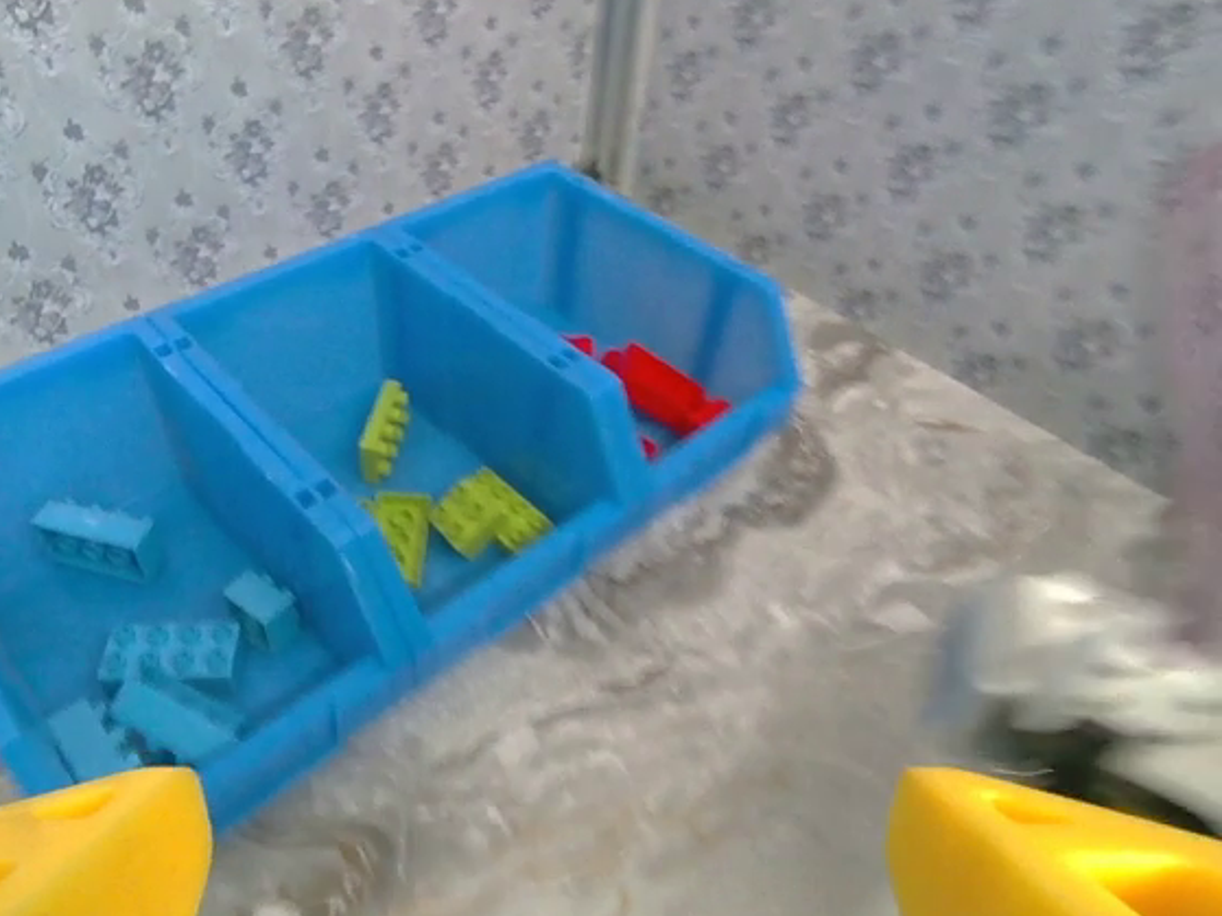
Please identify which of the light blue lego at pixel x=116, y=545 and the light blue brick at pixel x=97, y=748 is nearest the camera.
(a) the light blue lego (b) the light blue brick
-> b
I'd like the real length of the light blue lego at pixel x=116, y=545, please.
(a) 3.6 cm (b) 1.0 cm (c) 6.7 cm (d) 1.9 cm
-> c
